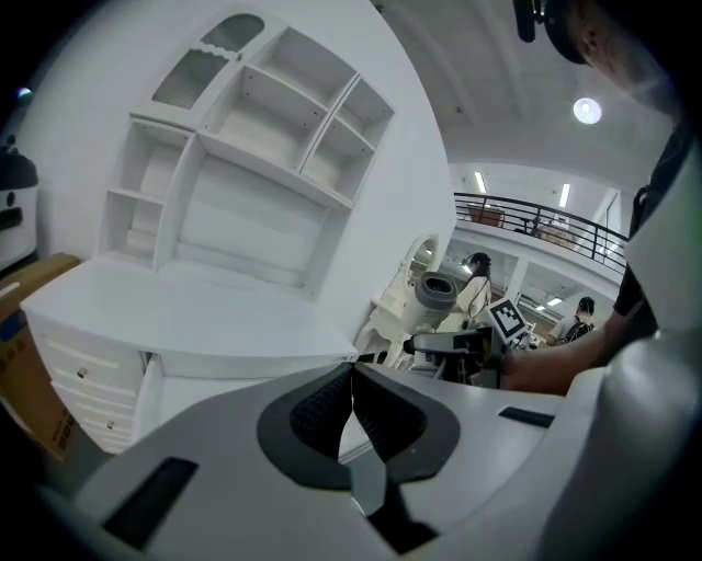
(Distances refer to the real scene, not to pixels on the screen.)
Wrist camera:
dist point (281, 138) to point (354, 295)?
about 112.3 cm
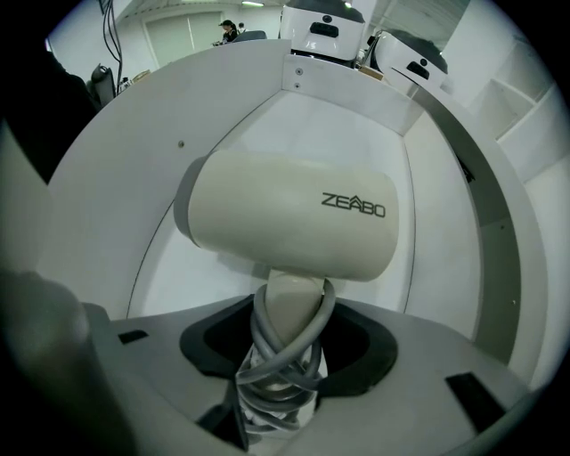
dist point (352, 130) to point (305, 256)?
about 23.3 cm
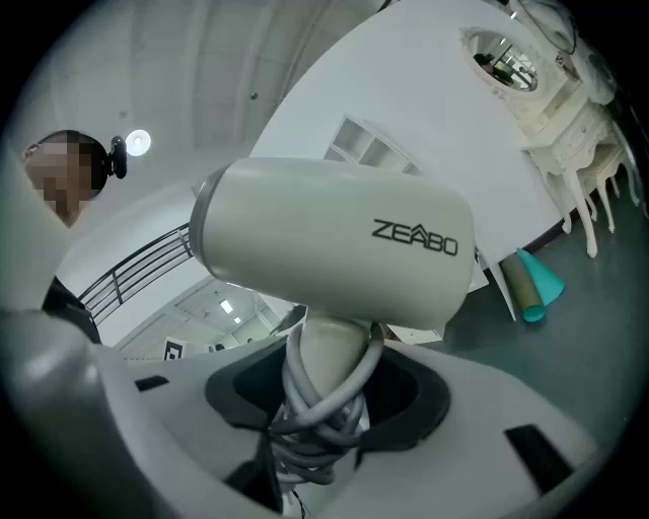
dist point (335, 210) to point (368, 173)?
about 2.9 cm
